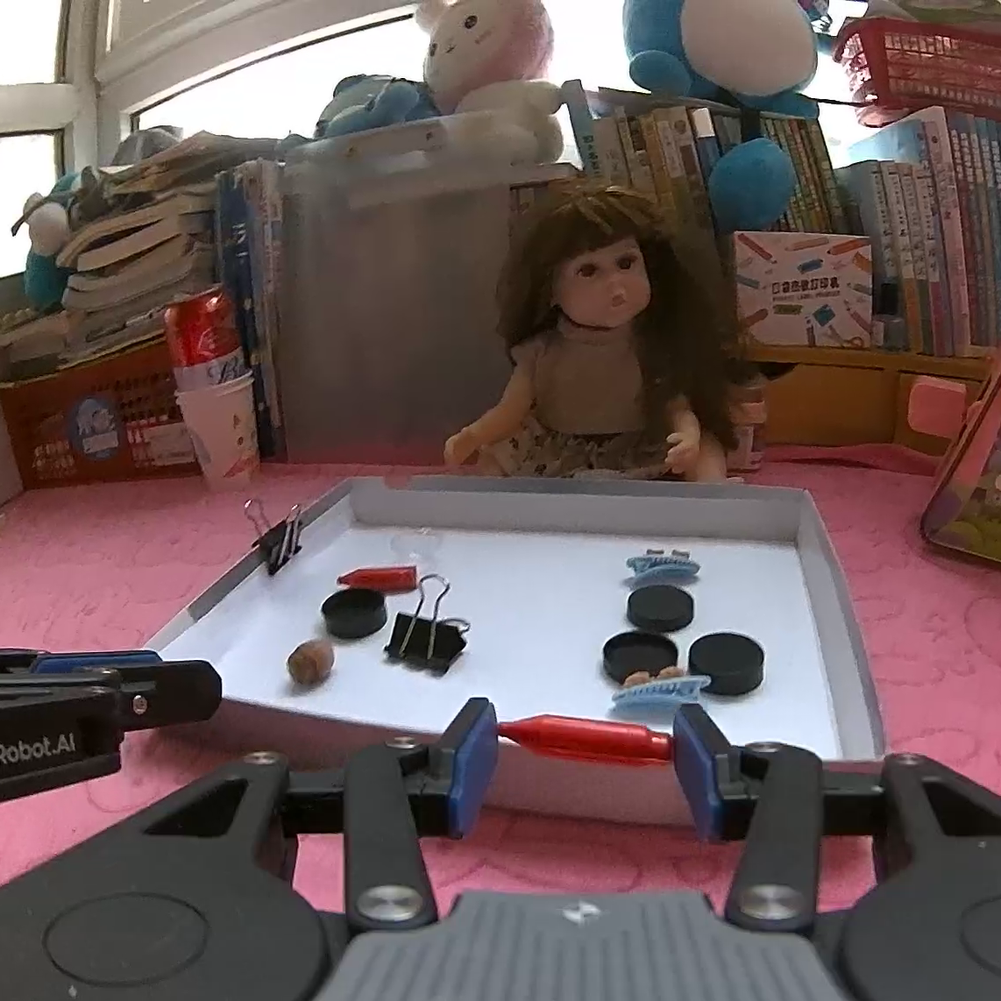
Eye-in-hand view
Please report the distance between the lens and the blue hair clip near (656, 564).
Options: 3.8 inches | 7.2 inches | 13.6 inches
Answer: 13.6 inches
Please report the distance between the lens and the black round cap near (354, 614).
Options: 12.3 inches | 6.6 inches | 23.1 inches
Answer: 12.3 inches
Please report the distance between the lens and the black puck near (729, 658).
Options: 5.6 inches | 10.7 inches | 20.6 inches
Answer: 10.7 inches
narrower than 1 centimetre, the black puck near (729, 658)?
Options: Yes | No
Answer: No
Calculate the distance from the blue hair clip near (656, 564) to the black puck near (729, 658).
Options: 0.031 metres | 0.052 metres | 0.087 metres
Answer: 0.087 metres
